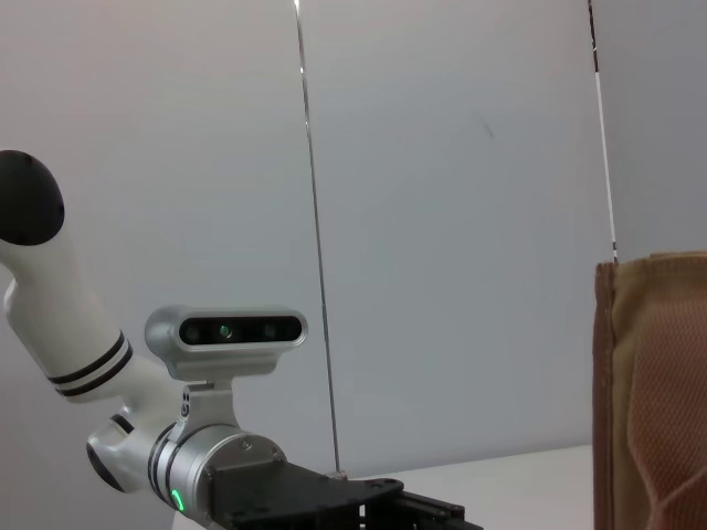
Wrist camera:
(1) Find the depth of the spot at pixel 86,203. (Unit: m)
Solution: 0.773
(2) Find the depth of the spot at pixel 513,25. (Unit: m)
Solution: 0.859
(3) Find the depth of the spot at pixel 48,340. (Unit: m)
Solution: 0.452
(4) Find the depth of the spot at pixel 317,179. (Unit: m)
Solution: 0.813
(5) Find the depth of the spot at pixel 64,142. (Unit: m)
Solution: 0.771
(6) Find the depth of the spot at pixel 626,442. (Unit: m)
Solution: 0.262
